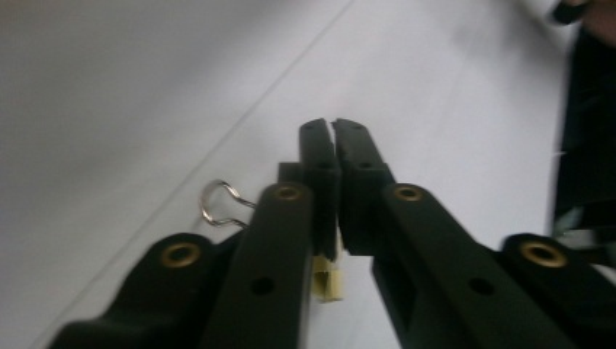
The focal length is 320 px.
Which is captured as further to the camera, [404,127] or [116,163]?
[404,127]

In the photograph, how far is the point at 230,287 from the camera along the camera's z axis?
0.175 ft

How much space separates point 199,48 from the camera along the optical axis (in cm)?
13.7

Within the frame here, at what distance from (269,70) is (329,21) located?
2.24 inches

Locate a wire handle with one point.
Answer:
(218, 204)

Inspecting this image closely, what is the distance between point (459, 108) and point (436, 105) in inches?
0.93

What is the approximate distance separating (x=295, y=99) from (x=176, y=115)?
0.183 ft

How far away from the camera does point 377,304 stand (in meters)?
0.141

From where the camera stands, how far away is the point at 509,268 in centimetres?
6.1

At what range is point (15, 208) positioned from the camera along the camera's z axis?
0.306ft

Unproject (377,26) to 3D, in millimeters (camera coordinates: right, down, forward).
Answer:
(44, -94, 199)

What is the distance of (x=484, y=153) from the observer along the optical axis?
214mm

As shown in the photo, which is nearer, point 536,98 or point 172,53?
point 172,53

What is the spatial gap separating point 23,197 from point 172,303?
7.8 cm

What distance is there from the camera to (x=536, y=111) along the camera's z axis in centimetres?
26.7

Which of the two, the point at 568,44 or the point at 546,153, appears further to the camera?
the point at 568,44

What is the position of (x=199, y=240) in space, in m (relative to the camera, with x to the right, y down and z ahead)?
(-0.023, 0.014, 0.066)

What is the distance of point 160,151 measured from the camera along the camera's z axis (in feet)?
0.384
